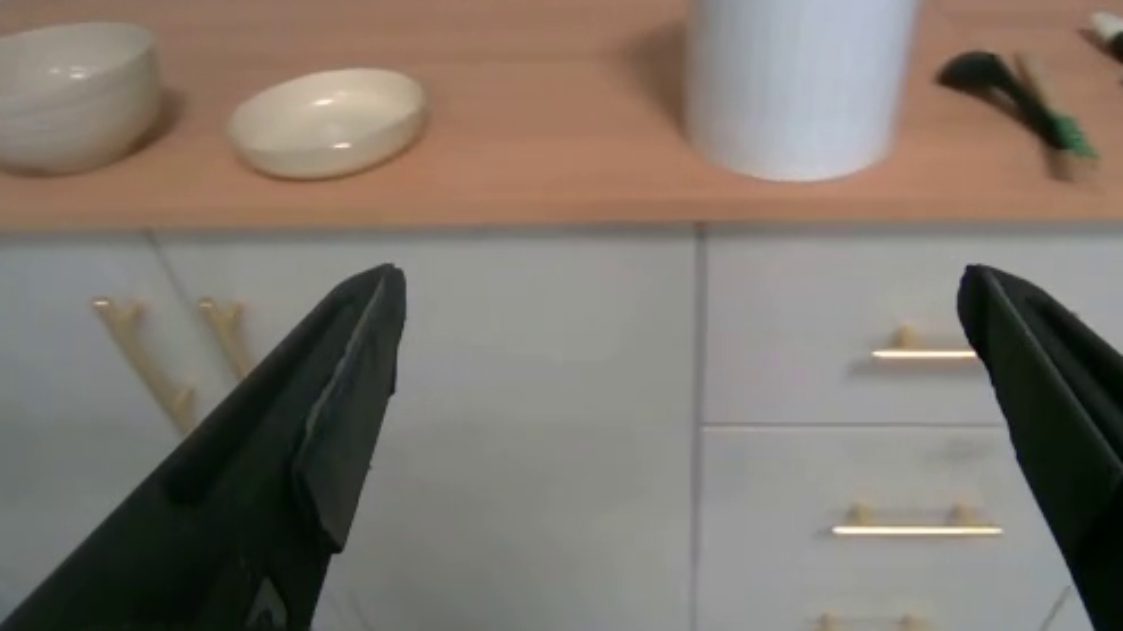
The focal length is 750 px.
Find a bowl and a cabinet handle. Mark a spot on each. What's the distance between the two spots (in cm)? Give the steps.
Bowl: pixel (330, 121), depth ≈ 54.3 cm
Cabinet handle: pixel (173, 396), depth ≈ 63.9 cm
Offset in the image plane ≈ 27.6 cm
Depth offset = 63.9 − 54.3 = 9.6 cm
Total distance = √(offset in the image plane² + depth offset²) = √(27.6² + 9.6²) = 29.2 cm
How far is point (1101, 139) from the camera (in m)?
0.515
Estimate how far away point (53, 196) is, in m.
0.502
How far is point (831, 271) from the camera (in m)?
0.517
